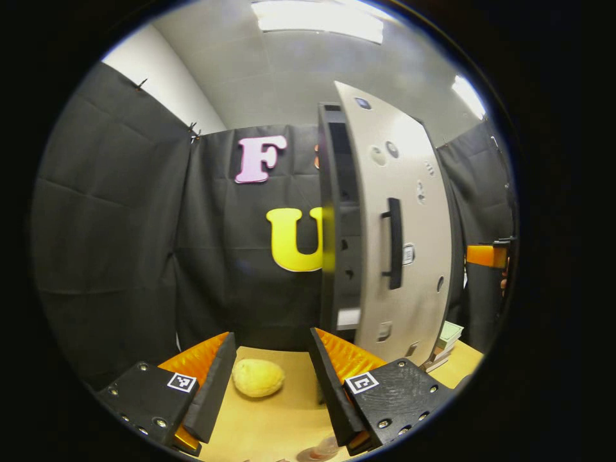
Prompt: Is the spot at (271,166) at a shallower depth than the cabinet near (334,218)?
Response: Nope.

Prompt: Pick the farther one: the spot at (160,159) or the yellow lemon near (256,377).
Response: spot at (160,159)

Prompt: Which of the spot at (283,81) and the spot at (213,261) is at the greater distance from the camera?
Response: spot at (283,81)

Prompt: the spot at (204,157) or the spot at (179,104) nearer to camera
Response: spot at (204,157)

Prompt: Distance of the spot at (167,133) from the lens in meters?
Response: 0.950

